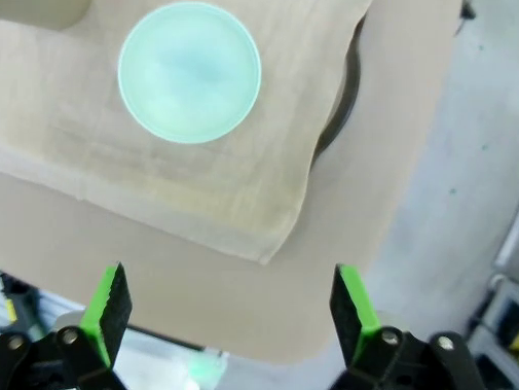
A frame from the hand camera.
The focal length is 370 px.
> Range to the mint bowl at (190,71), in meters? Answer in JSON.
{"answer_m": 0.303}
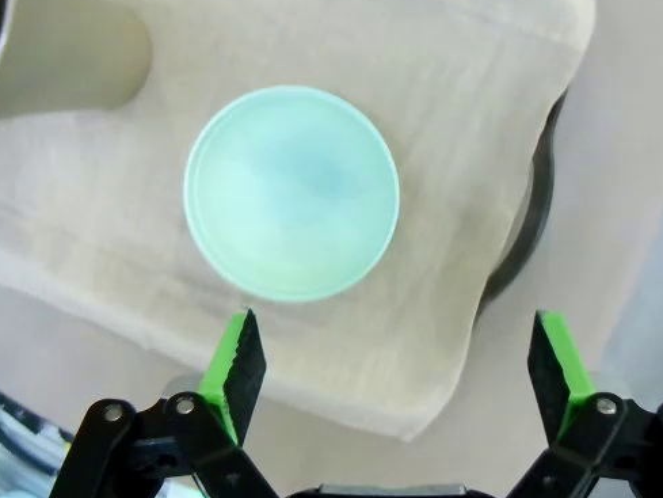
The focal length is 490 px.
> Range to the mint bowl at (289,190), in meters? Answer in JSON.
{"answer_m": 0.270}
